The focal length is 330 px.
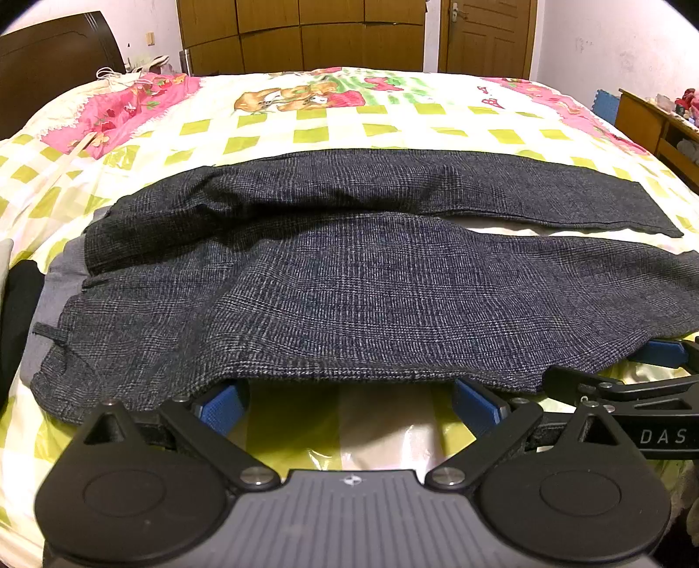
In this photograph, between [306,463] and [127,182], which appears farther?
[127,182]

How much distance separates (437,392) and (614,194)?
0.449 meters

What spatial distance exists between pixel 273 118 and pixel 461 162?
1.287 ft

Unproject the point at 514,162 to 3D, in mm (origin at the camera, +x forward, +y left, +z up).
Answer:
(379, -225, 196)

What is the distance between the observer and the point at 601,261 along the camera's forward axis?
265 mm

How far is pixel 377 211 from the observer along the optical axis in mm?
268

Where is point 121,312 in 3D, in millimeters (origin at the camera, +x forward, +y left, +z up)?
(208, 179, -6)

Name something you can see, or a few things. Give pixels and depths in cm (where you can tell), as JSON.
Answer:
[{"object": "plaid trousers", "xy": [371, 284]}, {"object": "checked quilt", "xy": [305, 127], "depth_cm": 49.6}]

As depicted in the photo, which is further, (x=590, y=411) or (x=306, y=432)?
(x=306, y=432)

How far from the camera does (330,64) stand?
1.789 metres

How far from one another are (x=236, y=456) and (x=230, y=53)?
2493 mm

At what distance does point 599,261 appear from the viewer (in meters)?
0.265

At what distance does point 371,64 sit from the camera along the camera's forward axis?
1804 millimetres

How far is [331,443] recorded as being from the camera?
0.586ft

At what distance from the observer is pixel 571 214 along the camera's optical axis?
311mm

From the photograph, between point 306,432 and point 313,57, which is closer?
point 306,432

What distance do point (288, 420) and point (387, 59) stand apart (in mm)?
2395

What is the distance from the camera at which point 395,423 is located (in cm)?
18.5
